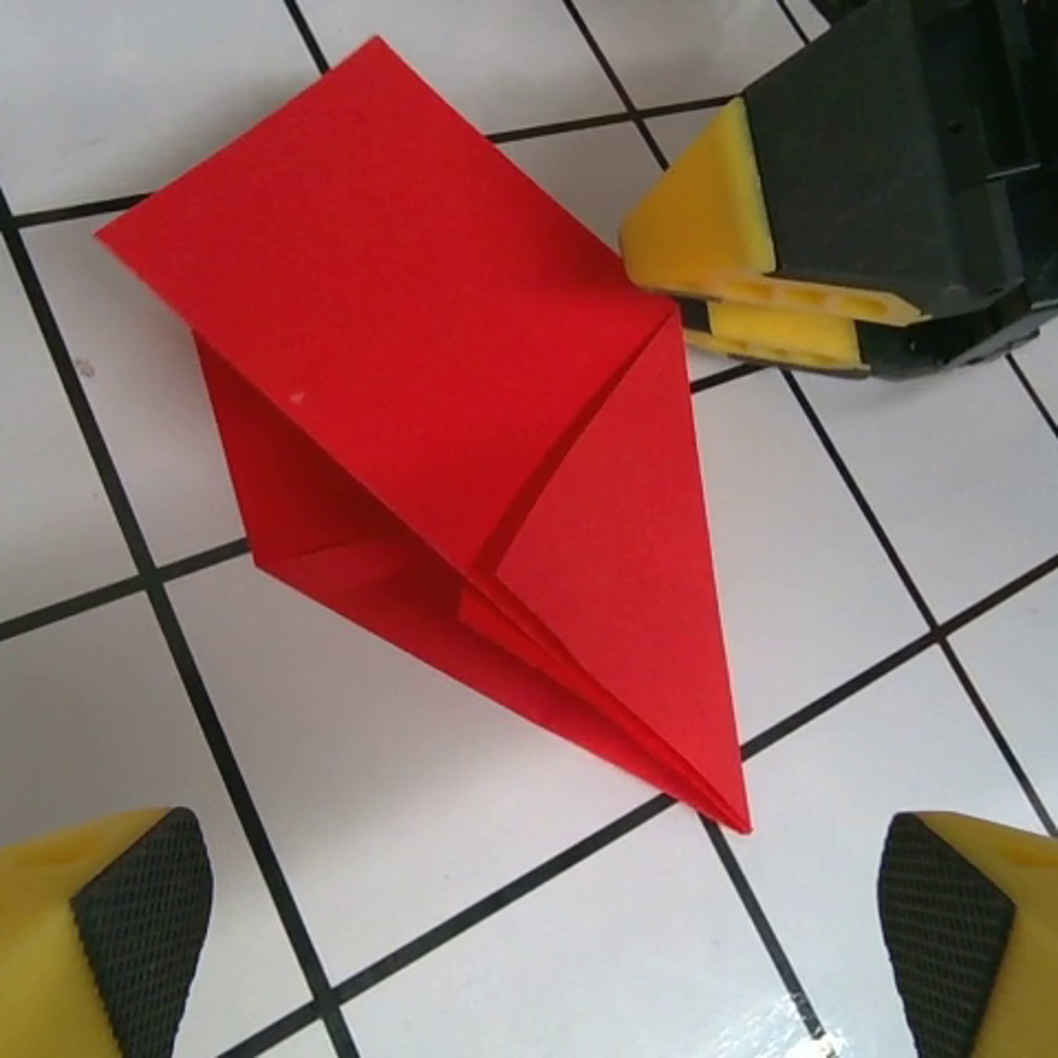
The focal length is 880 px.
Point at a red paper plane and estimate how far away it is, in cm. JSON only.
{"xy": [450, 386], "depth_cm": 20.1}
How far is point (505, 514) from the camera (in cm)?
19.8
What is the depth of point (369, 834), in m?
0.195
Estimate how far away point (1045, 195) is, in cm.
17.2
